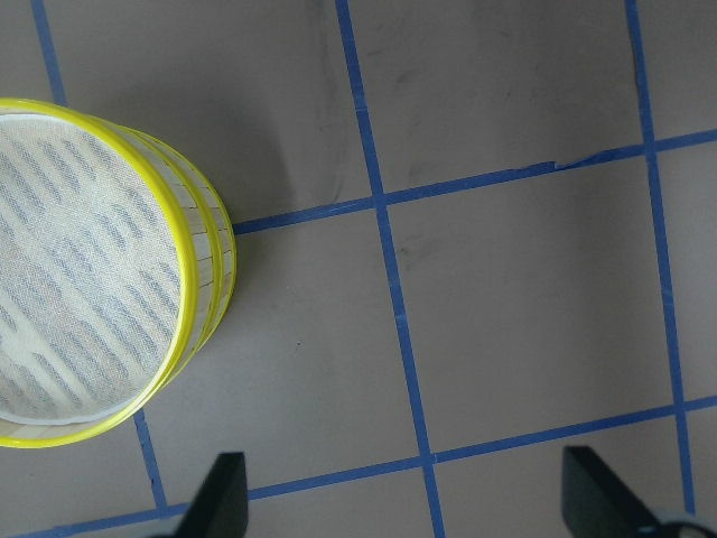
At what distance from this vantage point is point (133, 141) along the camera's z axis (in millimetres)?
330

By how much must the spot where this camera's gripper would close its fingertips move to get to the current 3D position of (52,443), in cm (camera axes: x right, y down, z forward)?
(-20.9, 5.2, 16.6)

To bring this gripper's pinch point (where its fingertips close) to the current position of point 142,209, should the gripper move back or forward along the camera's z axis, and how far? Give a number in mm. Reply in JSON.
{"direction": "forward", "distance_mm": 186}

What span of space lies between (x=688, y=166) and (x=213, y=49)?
0.411 meters

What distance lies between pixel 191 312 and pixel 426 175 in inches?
8.77

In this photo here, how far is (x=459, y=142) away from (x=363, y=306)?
0.529ft

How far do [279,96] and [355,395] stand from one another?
0.864 ft

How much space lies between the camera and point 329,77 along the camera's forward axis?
0.424 m

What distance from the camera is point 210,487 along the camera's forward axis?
0.123 m

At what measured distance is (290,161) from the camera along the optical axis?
0.432 m

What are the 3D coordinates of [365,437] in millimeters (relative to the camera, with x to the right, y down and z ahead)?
(0, 155, 465)

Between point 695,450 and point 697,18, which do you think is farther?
point 695,450

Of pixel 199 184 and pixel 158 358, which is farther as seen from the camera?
pixel 199 184

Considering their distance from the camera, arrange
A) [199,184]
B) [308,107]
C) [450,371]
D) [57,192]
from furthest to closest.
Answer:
[450,371] > [308,107] > [199,184] > [57,192]

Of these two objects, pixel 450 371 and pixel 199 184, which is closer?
pixel 199 184

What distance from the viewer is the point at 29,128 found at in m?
0.339

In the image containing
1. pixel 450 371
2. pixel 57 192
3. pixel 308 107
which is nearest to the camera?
pixel 57 192

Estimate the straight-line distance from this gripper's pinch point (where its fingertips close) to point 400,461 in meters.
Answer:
0.332

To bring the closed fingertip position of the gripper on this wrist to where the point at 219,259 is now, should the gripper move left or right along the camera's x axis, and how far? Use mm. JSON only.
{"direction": "left", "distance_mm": 118}

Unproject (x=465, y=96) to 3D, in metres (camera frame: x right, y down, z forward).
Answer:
(0.083, -0.140, 0.430)

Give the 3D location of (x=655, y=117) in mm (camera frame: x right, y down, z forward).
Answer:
(246, -126, 437)

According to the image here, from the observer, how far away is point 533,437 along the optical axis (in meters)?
0.470

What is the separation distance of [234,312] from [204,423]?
10.5cm

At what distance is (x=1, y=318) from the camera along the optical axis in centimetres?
35.3

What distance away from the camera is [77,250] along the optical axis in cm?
35.0

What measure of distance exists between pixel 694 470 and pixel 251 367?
0.420m

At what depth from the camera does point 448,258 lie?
0.447m
